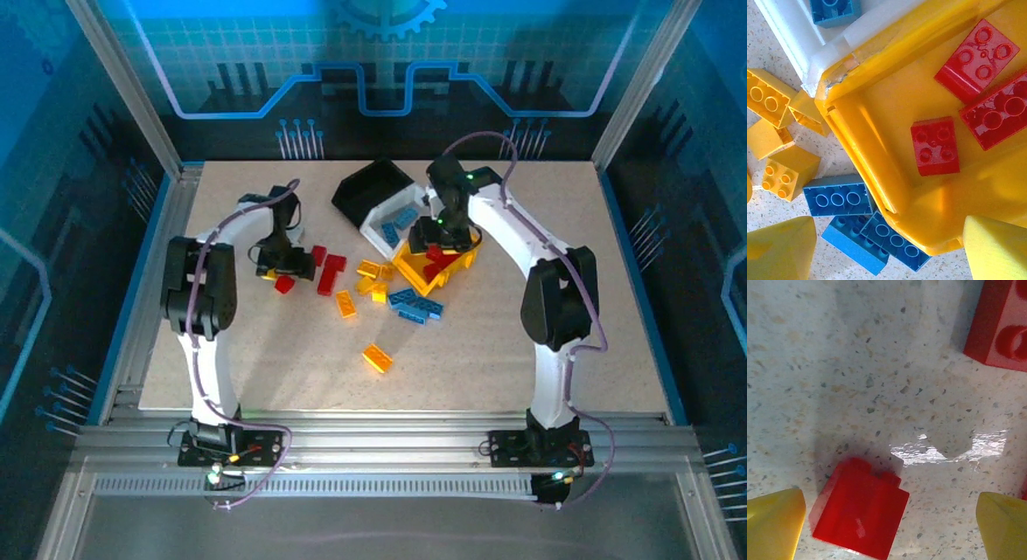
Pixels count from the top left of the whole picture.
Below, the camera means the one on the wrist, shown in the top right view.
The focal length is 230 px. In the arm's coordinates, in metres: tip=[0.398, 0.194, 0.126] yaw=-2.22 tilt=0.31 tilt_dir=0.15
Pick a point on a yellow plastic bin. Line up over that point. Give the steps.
Yellow plastic bin: pixel (867, 157)
Going straight down, the gripper lands at: (913, 158)
Error right in the picture ≈ -0.032 m
Error up in the picture ≈ 0.006 m
Picture right, in the arm's axes = (cos(yaw), sin(yaw)) = (cos(-2.22), sin(-2.22)) = (-0.605, -0.797)
Picture up, in the arm's axes = (-sin(yaw), cos(yaw)) = (0.797, -0.605)
Move = error right × picture right + error up × picture up = -0.032 × (-0.605, -0.797) + 0.006 × (0.797, -0.605) = (0.024, 0.022) m
Goal = tip + move = (0.398, 0.194) + (0.024, 0.022) = (0.422, 0.216) m
Distance to move = √(0.024² + 0.022²) = 0.033 m
Lined up already (within 0.02 m)? 0.033 ≥ 0.02, so no
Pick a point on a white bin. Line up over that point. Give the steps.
White bin: pixel (791, 41)
Going straight down, the gripper lands at: (913, 158)
Error right in the picture ≈ -0.082 m
Error up in the picture ≈ 0.086 m
Picture right, in the arm's axes = (cos(yaw), sin(yaw)) = (cos(-2.22), sin(-2.22)) = (-0.605, -0.797)
Picture up, in the arm's axes = (-sin(yaw), cos(yaw)) = (0.797, -0.605)
Move = error right × picture right + error up × picture up = -0.082 × (-0.605, -0.797) + 0.086 × (0.797, -0.605) = (0.118, 0.013) m
Goal = tip + move = (0.398, 0.194) + (0.118, 0.013) = (0.516, 0.207) m
Distance to move = √(0.118² + 0.013²) = 0.119 m
Lined up already (within 0.02 m)? 0.119 ≥ 0.02, so no
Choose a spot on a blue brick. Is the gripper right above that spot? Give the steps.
Blue brick: pixel (835, 9)
Going straight down, the gripper lands at: (913, 158)
Error right in the picture ≈ -0.057 m
Error up in the picture ≈ 0.110 m
Picture right, in the arm's axes = (cos(yaw), sin(yaw)) = (cos(-2.22), sin(-2.22)) = (-0.605, -0.797)
Picture up, in the arm's axes = (-sin(yaw), cos(yaw)) = (0.797, -0.605)
Move = error right × picture right + error up × picture up = -0.057 × (-0.605, -0.797) + 0.110 × (0.797, -0.605) = (0.122, -0.021) m
Goal = tip + move = (0.398, 0.194) + (0.122, -0.021) = (0.520, 0.173) m
Distance to move = √(0.122² + (-0.021)²) = 0.124 m
Lined up (within 0.02 m)? 0.124 ≥ 0.02, so no
